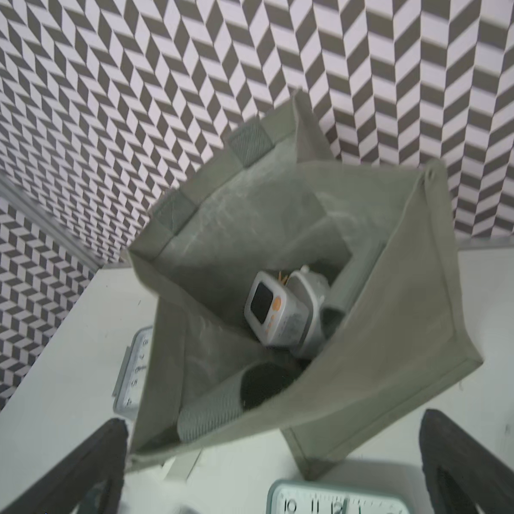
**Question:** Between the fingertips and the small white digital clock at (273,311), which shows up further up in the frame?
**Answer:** The small white digital clock at (273,311) is further up in the frame.

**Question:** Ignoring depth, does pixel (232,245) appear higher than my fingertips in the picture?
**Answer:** Yes.

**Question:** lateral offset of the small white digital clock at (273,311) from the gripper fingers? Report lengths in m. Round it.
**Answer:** Roughly 0.02 meters right for the small white digital clock at (273,311).

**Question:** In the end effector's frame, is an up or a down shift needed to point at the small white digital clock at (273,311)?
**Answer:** In the tool frame, the vertical direction toward the small white digital clock at (273,311) is down.

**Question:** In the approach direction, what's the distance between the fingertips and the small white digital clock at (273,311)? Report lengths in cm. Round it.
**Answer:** Around 22 centimeters to go.

